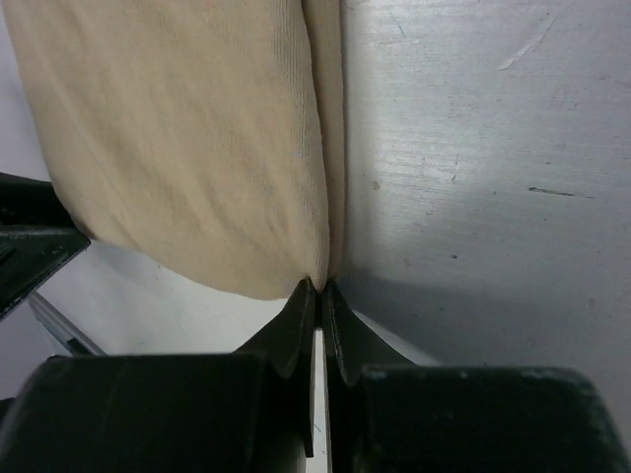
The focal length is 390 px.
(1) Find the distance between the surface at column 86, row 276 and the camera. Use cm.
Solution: 37.7 cm
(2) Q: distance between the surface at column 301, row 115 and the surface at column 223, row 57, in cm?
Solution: 3.5 cm
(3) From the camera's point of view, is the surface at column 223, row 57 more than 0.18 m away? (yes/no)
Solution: No
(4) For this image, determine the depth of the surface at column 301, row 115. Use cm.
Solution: 11.2 cm
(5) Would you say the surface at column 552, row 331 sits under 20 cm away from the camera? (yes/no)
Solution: Yes
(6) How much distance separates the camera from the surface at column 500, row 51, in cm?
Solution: 8.4 cm
